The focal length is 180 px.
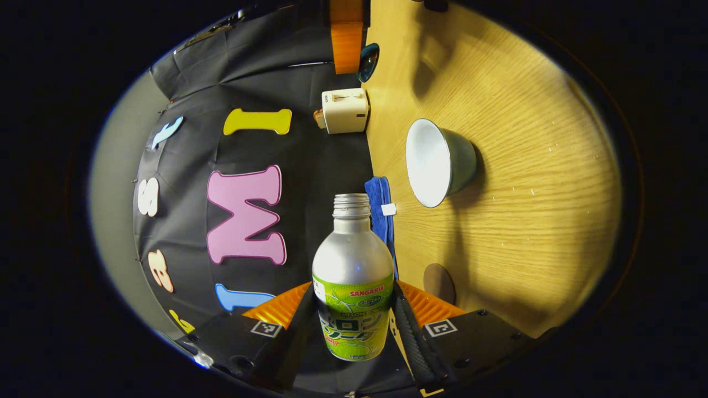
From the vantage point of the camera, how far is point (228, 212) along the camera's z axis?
491 millimetres

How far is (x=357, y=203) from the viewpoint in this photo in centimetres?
11.6

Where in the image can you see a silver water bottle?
(353,282)

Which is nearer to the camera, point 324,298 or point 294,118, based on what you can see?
point 324,298

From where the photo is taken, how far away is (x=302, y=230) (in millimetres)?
538

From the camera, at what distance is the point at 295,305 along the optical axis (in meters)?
0.095

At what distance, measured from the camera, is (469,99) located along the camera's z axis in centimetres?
11.2

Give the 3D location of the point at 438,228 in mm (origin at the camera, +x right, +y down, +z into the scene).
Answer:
(115, 40, 220)

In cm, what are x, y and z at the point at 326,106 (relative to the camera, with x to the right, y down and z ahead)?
(-9.2, -36.9, 51.3)

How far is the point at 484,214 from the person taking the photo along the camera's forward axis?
0.131 meters

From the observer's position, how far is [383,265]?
10.7 cm

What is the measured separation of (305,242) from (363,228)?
1.508 feet

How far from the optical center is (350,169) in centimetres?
64.0

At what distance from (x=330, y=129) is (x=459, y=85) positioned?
578 mm

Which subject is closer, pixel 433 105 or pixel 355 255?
pixel 355 255

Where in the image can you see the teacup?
(440, 162)

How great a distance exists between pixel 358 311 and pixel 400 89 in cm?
38.7

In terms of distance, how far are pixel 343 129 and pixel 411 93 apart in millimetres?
448

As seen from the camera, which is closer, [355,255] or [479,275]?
[355,255]
